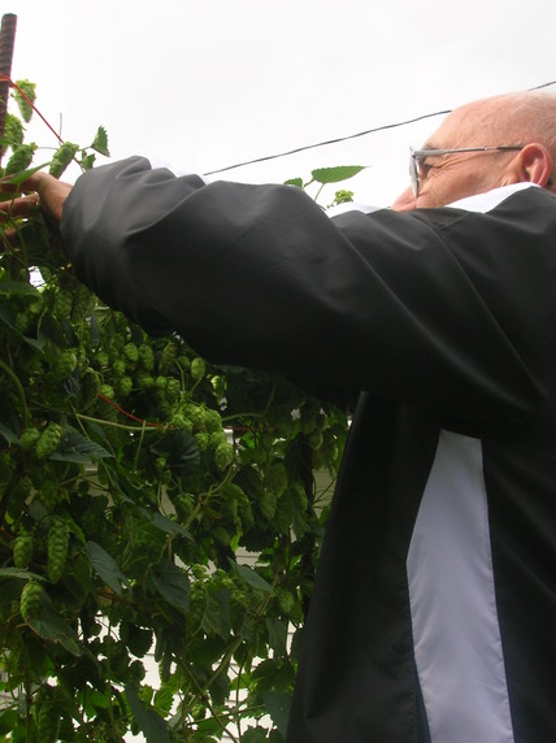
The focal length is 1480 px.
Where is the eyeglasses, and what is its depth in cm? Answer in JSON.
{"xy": [438, 152], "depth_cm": 141.4}
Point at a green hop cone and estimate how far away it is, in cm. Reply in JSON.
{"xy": [57, 550], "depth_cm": 135.3}
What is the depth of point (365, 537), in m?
1.249
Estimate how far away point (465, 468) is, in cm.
121.1
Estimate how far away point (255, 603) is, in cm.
169.1
